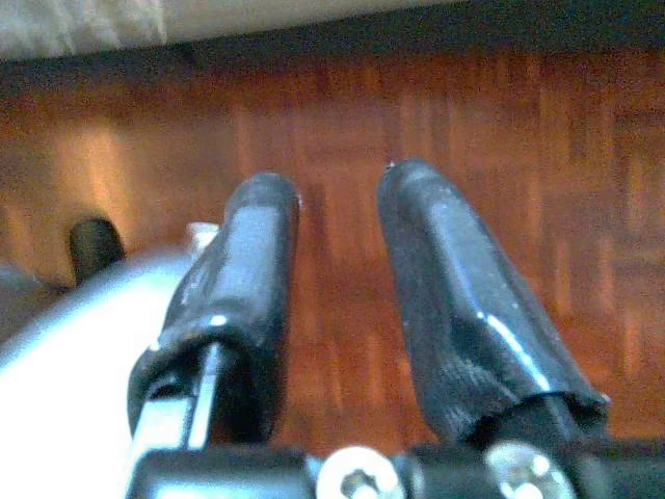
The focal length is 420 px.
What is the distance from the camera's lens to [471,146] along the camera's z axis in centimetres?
71.0

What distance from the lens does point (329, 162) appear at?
0.692m

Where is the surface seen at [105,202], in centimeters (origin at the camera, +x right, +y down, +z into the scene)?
(-35.8, -6.9, 66.2)

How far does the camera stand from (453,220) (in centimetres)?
6.7

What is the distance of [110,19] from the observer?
40.0 centimetres

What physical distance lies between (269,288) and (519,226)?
2.500ft

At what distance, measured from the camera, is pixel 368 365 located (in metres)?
0.758

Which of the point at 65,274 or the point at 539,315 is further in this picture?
the point at 65,274

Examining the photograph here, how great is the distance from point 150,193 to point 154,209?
26 mm

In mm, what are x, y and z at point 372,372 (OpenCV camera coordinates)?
(80, 235, 761)

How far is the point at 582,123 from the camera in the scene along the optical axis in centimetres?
73.3

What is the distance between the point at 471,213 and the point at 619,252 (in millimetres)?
868

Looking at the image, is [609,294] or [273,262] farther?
[609,294]

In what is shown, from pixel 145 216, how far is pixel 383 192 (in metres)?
0.657

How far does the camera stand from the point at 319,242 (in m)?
0.710

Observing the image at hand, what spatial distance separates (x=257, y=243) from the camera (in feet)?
0.212

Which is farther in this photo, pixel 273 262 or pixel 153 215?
pixel 153 215

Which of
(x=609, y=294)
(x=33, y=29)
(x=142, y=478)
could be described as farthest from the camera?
(x=609, y=294)

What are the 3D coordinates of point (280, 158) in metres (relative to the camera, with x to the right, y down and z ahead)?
(-0.081, -0.143, 0.684)

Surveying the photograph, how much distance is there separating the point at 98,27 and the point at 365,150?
409 mm

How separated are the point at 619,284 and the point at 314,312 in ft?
1.896

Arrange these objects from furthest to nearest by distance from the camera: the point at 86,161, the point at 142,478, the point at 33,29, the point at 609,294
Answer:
the point at 609,294 > the point at 86,161 > the point at 33,29 > the point at 142,478

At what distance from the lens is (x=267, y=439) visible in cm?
7.1
